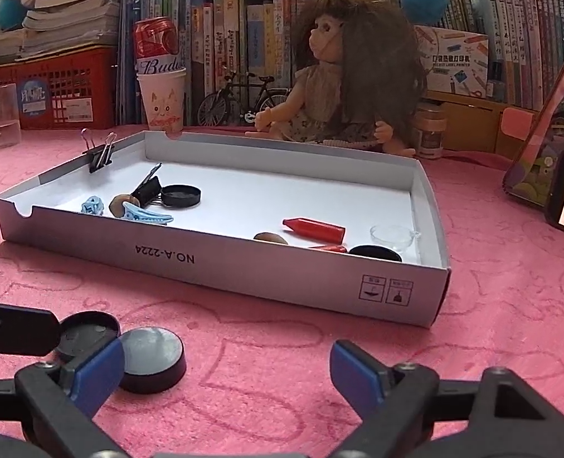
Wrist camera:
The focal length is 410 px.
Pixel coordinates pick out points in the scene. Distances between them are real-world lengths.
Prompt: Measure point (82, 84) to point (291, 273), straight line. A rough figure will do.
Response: Around 62 cm.

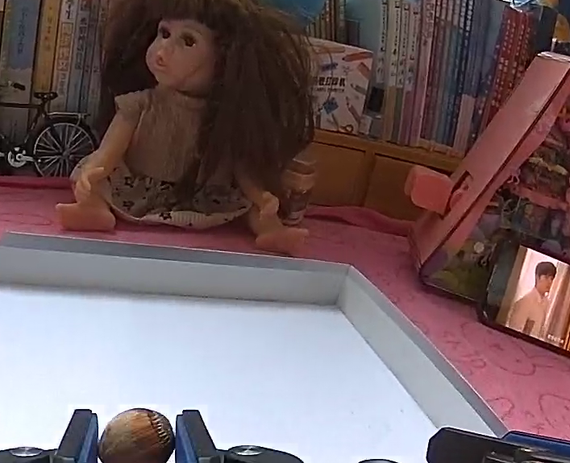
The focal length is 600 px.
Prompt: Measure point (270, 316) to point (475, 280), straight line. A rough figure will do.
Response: Around 23 cm.

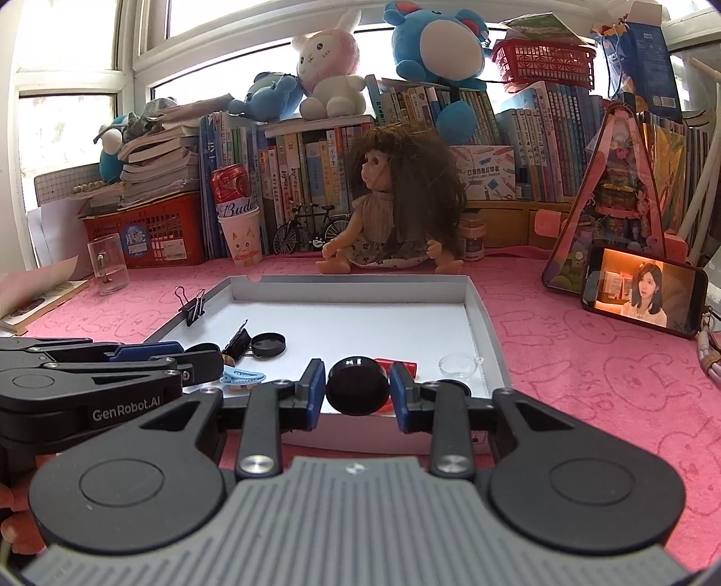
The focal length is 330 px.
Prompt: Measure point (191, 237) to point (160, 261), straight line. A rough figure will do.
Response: Around 11 cm.

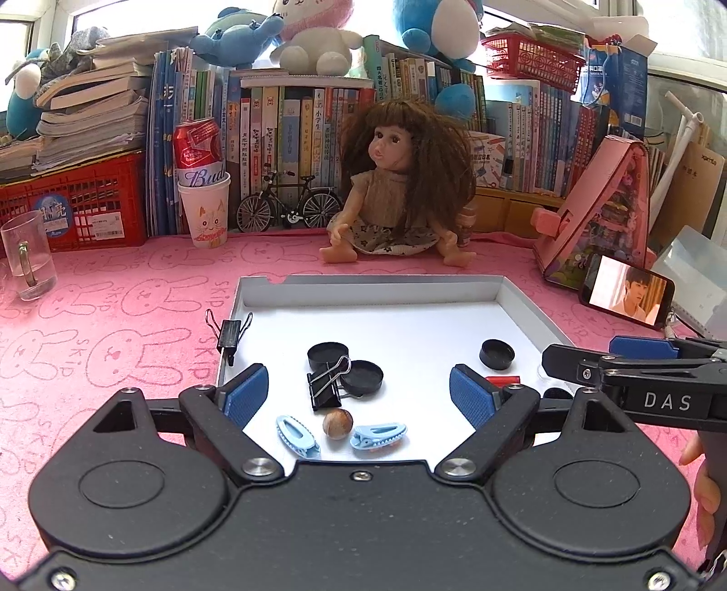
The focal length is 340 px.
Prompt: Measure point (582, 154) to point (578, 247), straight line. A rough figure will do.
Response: Around 34 cm.

